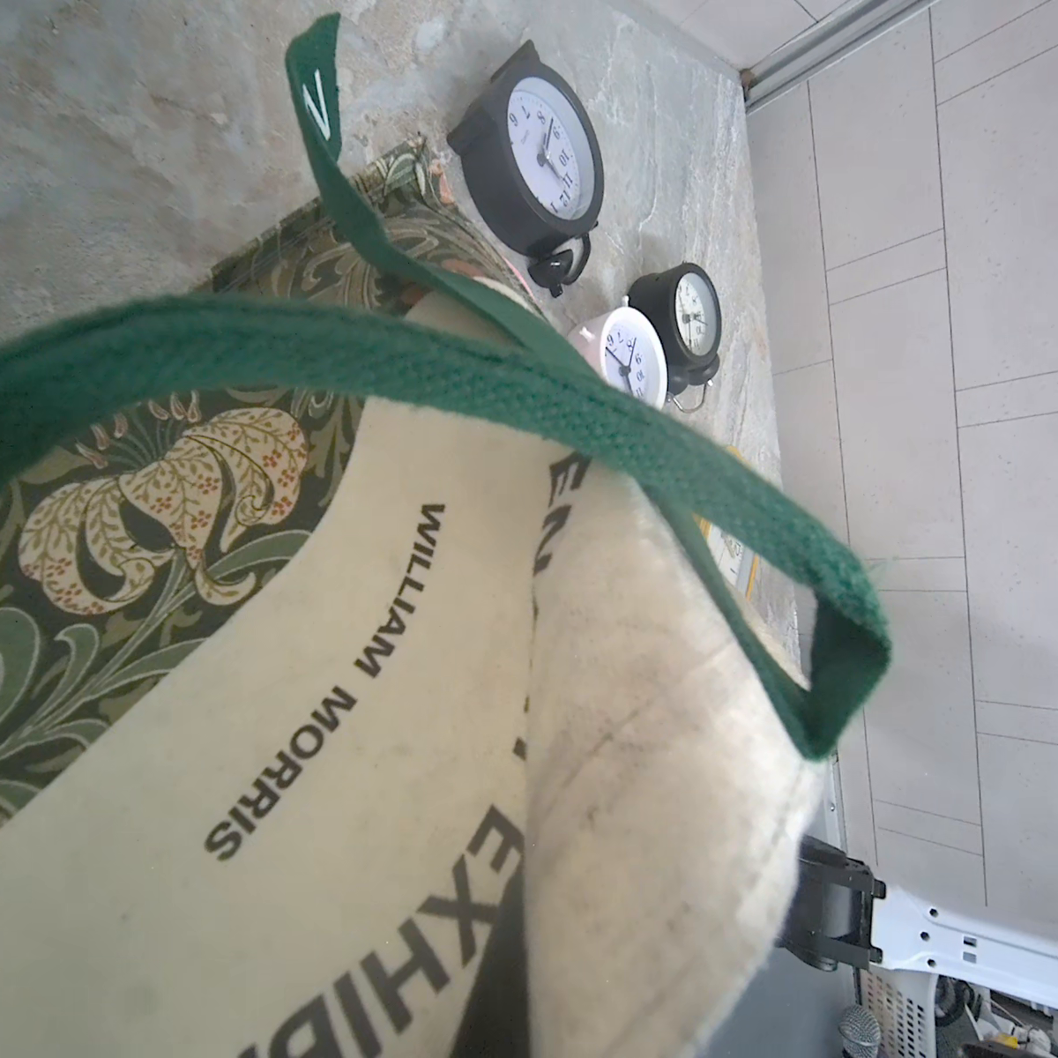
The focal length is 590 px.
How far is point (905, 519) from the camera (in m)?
0.679
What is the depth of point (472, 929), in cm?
6.8
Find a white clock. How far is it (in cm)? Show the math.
Position in the image: (617, 343)
Edge pixels: (597, 317), (666, 396)
Span in the image = √((666 - 597)² + (396 - 317)²) = 105 px
Physical span ≈ 8.9 cm
Distance from the camera = focal length · physical span / span in the image = 590 · 8.9 / 105 = 50.0 cm
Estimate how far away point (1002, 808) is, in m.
0.668
